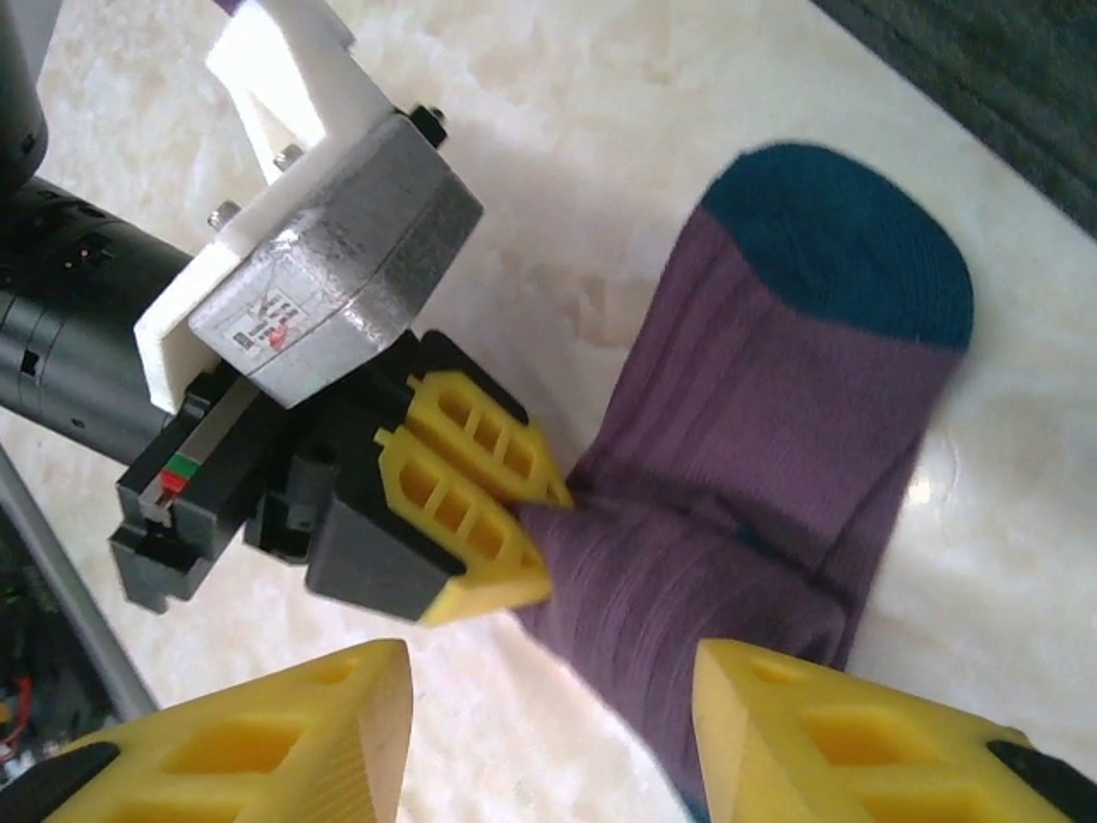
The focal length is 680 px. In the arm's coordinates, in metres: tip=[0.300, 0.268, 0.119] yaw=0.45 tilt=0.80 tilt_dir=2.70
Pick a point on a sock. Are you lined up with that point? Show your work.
Sock: at (741, 479)
Where the gripper would land, going straight down: (711, 614)
Offset right in the image ≈ -0.003 m
Offset up in the image ≈ 0.031 m
Image right, in the arm's axes = (cos(yaw), sin(yaw)) = (cos(0.45), sin(0.45)) = (0.900, 0.435)
Image up, in the arm's axes = (-sin(yaw), cos(yaw)) = (-0.435, 0.900)
Move = offset right · image right + offset up · image up = -0.003 · (0.900, 0.435) + 0.031 · (-0.435, 0.900) = (-0.016, 0.027) m
Target = tip + move = (0.300, 0.268) + (-0.016, 0.027) = (0.284, 0.295) m
Distance to move = √((-0.016)² + 0.027²) = 0.031 m
Lined up (within 0.02 m)? 0.031 ≥ 0.02, so no
